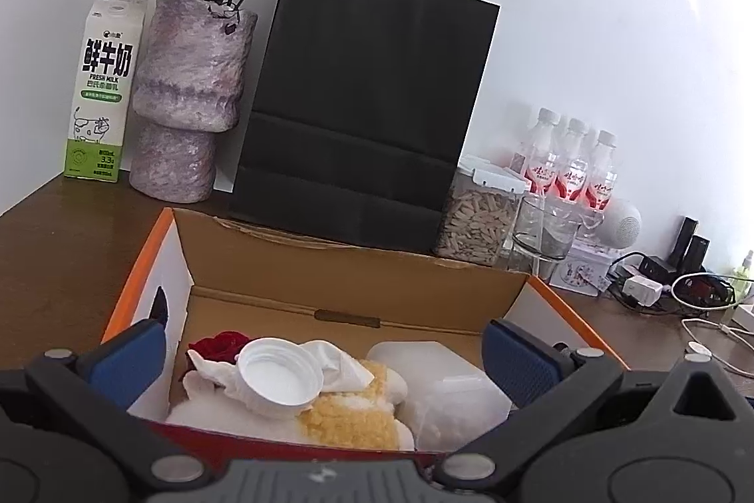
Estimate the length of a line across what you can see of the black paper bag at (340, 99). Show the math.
Physical size ~ 24.8 cm
Edges: (259, 79), (466, 131)
Size in pixels = sqrt((466 - 259)**2 + (131 - 79)**2) = 213 px
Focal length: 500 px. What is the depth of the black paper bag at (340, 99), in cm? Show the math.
Depth = focal length * physical size / size in pixels = 500 * 24.8 / 213 = 58.2 cm
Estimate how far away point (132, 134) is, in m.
0.59
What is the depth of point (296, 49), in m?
0.54
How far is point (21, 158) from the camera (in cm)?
65.1
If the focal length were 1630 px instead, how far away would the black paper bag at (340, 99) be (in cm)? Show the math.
Depth = focal length * physical size / size in pixels = 1630 * 24.8 / 213 = 189.8 cm
